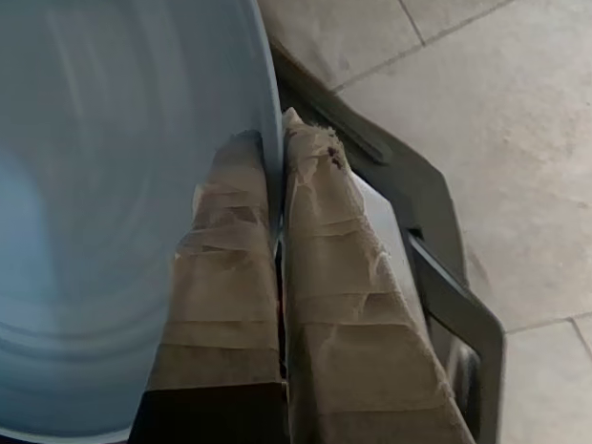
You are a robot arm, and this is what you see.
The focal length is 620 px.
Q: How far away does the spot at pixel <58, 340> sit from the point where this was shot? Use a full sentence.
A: Seen from the camera, the spot at pixel <58, 340> lies at a depth of 19.1 centimeters.
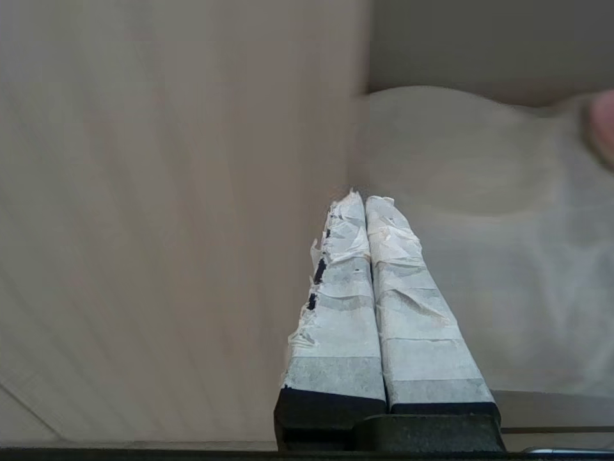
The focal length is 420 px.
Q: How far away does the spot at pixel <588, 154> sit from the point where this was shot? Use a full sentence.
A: Seen from the camera, the spot at pixel <588, 154> lies at a depth of 44.6 centimeters.
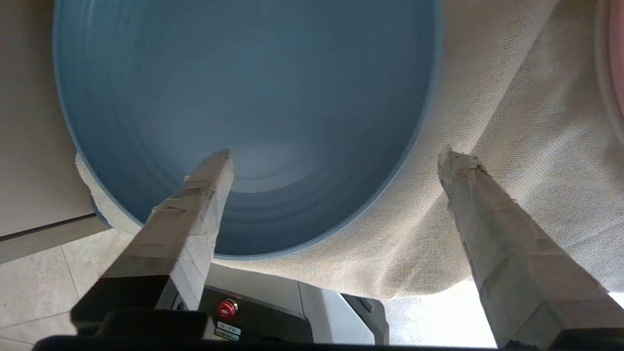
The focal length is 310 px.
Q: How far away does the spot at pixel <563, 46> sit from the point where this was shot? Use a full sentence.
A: Seen from the camera, the spot at pixel <563, 46> lies at a depth of 11.8 centimeters.
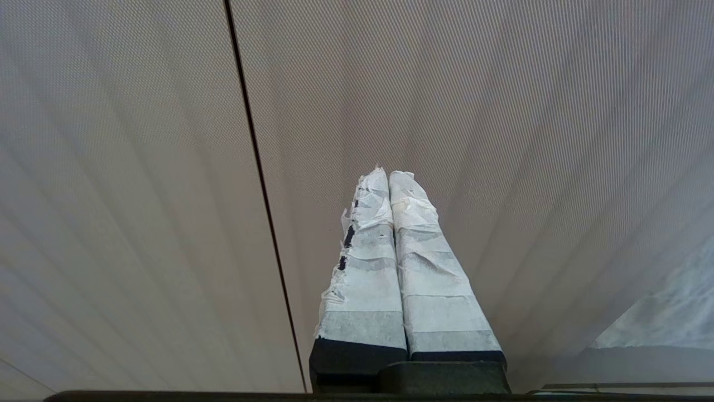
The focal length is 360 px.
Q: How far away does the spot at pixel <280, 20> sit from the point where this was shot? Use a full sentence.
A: Seen from the camera, the spot at pixel <280, 20> lies at a depth of 27.2 centimeters.
